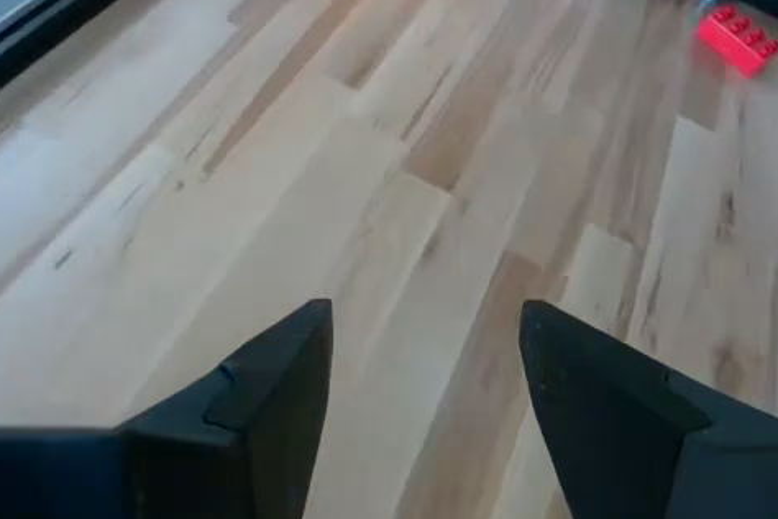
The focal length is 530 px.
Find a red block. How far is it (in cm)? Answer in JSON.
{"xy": [739, 41], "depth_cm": 45.8}
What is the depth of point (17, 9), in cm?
34.0
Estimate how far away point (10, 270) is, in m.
0.271
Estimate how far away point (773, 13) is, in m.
0.516
